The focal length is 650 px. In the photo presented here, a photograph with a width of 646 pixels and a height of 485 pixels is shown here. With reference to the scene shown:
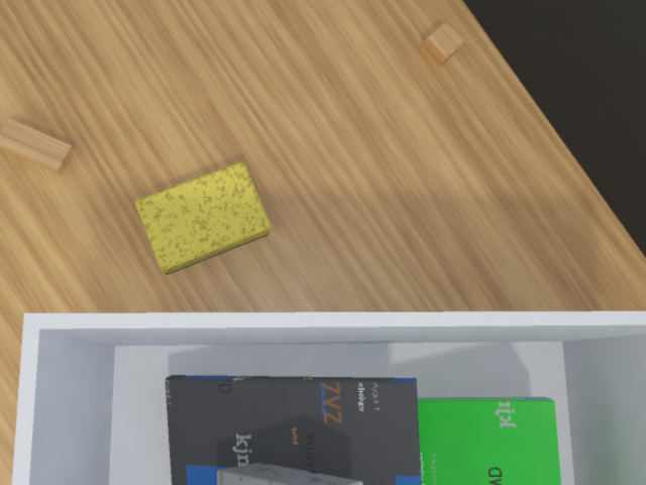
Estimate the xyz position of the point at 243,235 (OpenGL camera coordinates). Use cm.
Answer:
(-6.5, 0.5, -53.2)

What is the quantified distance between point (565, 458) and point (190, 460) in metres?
0.317

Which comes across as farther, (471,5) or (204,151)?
(471,5)

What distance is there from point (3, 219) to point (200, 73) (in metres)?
0.208

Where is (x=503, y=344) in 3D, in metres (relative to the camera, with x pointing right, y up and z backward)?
(0.158, -0.089, -0.573)

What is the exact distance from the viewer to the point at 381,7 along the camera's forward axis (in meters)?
0.623

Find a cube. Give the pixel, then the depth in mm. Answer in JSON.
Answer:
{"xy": [442, 44], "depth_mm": 595}

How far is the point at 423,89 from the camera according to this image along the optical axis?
24.12 inches

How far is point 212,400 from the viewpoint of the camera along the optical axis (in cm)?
48.2

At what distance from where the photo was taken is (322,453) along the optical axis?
462mm

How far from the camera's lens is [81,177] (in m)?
0.552

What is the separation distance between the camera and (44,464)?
1.077ft

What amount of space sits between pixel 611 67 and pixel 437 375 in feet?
1.859

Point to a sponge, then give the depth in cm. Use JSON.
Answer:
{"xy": [203, 217], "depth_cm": 53.0}

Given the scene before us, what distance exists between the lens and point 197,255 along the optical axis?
524mm

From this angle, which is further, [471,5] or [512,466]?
[471,5]

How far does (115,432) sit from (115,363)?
5.4 centimetres

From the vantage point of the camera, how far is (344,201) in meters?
0.581

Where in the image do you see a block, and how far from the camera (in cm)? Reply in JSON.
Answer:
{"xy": [35, 147], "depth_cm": 53.5}

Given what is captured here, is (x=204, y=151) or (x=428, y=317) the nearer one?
(x=428, y=317)
